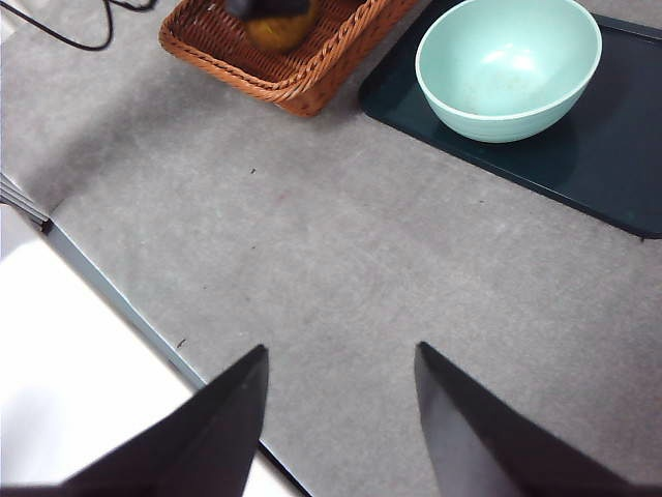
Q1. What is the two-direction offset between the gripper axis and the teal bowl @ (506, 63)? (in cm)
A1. Move the gripper 13.4 cm right and 7.3 cm up.

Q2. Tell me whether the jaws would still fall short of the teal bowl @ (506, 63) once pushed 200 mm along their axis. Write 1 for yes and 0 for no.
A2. 1

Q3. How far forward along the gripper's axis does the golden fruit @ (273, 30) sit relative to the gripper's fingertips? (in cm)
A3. Approximately 35.8 cm.

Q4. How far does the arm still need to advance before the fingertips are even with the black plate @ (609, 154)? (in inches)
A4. That'd be 8.7 in.

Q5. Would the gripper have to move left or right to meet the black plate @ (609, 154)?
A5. Right!

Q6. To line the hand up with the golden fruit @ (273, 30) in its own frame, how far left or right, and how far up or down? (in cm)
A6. To center the golden fruit @ (273, 30) on the tool axis, the gripper moves 5.9 cm left and 10.1 cm up.

